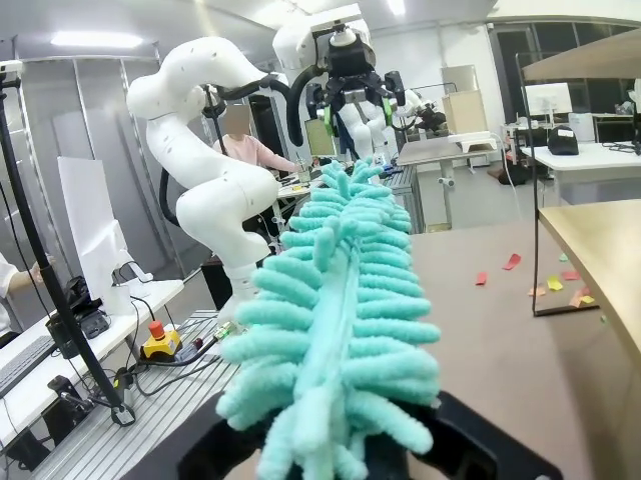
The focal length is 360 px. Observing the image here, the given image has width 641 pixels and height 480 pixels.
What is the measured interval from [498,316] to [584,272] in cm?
24.8

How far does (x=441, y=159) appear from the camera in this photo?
1.877 meters

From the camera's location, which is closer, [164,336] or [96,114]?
[164,336]

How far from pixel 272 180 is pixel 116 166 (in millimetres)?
3078

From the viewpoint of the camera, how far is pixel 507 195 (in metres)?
3.681

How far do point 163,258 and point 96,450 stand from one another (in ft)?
11.607

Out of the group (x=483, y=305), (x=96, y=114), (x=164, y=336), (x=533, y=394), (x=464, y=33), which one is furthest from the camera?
(x=464, y=33)

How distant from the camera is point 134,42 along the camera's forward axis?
276.1 cm

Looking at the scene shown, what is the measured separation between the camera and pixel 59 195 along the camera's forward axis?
2.483 m

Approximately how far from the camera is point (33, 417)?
0.519 meters

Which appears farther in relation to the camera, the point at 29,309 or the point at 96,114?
the point at 96,114

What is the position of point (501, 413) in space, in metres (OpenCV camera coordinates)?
(0.194, 0.176, 0.328)

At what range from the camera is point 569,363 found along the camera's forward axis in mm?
354

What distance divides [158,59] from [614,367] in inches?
169.37

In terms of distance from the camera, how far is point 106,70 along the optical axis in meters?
2.772

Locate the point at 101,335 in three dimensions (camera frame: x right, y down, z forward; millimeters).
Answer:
(-580, 225, 810)

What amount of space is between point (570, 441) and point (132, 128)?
3.986 m

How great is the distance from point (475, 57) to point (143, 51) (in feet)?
15.315

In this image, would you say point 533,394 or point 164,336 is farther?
point 164,336

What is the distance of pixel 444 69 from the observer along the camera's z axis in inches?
186.15

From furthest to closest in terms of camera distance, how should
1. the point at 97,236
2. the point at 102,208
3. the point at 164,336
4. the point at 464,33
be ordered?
the point at 464,33
the point at 102,208
the point at 97,236
the point at 164,336

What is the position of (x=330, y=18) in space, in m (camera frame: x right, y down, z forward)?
(0.012, -0.334, 0.444)

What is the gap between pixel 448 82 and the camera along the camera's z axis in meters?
4.753
